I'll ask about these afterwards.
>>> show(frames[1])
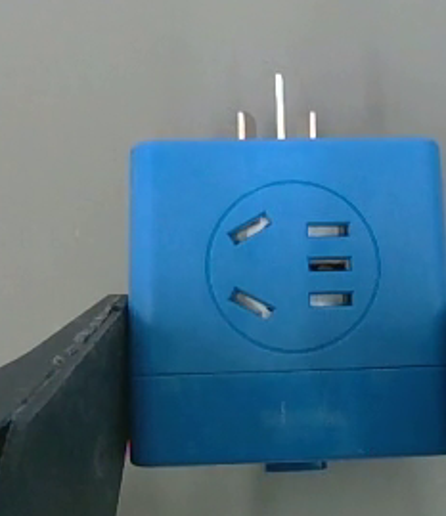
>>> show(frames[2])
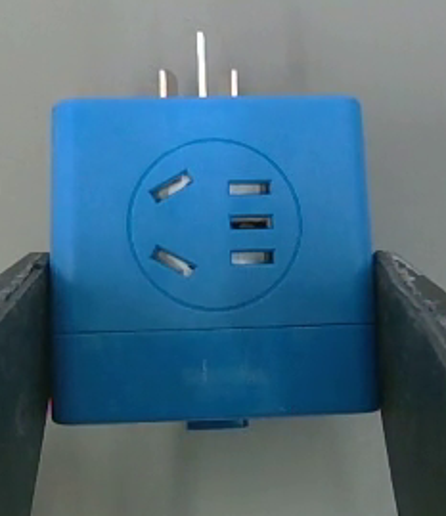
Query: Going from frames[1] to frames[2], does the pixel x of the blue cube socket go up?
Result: No
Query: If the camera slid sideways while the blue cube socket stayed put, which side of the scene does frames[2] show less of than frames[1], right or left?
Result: Left
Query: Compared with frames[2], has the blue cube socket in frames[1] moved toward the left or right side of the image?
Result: Right
